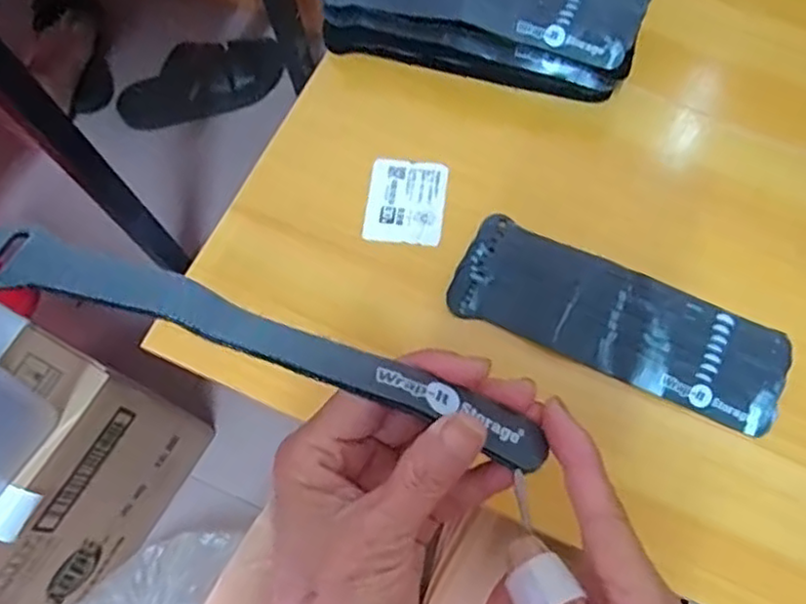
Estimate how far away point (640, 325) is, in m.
0.400
